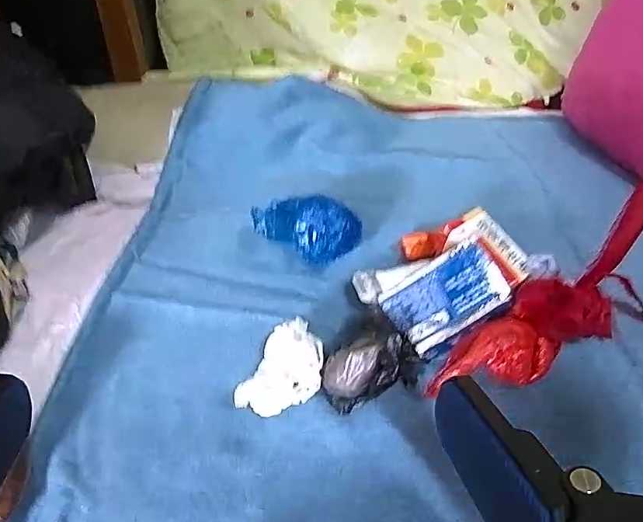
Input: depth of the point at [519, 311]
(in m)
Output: In camera coordinates, the point at [519, 311] has a depth of 0.353 metres.
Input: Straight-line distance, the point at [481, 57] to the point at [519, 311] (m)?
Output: The point at [481, 57] and the point at [519, 311] sit about 0.723 metres from each other.
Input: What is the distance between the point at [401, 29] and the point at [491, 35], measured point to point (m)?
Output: From the point at [401, 29] to the point at [491, 35] it is 0.203 metres.
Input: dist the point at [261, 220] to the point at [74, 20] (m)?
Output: The distance of the point at [261, 220] from the point at [74, 20] is about 0.762 metres.
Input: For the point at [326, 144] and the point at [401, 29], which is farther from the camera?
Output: Of the point at [326, 144] and the point at [401, 29], the more remote from the camera is the point at [401, 29].
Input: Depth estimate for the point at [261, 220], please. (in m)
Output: The point at [261, 220] sits 0.469 metres from the camera.
